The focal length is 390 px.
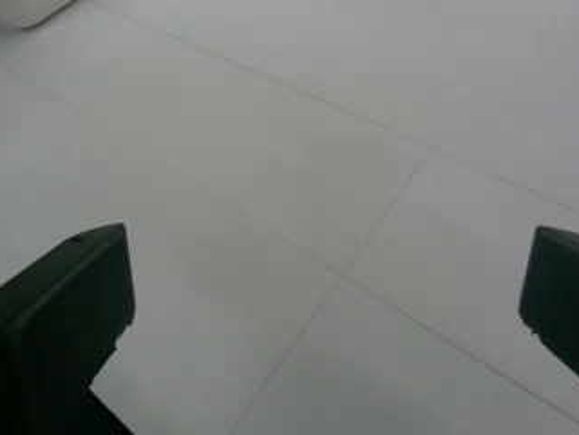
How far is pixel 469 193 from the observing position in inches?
8.10

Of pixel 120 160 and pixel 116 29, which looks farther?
pixel 116 29

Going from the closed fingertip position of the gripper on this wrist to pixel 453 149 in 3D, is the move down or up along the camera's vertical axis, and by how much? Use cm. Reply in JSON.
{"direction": "up", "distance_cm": 4.4}

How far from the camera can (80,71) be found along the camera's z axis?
29.2 centimetres

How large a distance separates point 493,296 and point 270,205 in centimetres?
11.7

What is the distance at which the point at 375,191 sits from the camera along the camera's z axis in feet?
0.70

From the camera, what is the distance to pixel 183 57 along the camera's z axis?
0.29 metres

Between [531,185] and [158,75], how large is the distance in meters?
0.25

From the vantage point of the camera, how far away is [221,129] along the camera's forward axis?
9.75 inches

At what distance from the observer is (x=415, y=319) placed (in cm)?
17.7

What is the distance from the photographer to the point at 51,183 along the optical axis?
0.24 meters

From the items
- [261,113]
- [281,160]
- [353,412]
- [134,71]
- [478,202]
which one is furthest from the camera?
[134,71]

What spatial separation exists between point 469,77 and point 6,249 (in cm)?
29.4

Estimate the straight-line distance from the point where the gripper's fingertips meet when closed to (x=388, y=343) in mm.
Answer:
86

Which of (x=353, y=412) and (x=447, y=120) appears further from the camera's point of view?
(x=447, y=120)

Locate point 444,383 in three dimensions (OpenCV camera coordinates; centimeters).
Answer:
(6.4, 6.9, 16.3)

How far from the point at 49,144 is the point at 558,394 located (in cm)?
30.8

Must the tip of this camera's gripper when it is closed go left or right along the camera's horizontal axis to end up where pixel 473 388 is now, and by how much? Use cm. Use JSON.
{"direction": "right", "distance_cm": 6.7}

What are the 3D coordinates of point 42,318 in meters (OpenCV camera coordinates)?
(-0.039, 0.016, 0.062)

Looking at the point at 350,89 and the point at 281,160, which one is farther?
the point at 350,89

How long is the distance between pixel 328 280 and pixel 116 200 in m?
0.13

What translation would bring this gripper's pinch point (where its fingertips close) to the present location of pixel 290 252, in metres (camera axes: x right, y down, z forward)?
(-0.008, 0.012, 0.088)

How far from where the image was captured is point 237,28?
298 mm

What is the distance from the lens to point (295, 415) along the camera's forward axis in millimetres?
163

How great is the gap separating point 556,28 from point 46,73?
1.193 ft

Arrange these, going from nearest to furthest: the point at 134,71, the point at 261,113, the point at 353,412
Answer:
the point at 353,412, the point at 261,113, the point at 134,71

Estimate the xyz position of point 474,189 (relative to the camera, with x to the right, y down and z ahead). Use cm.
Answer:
(9.8, -1.5, 20.6)
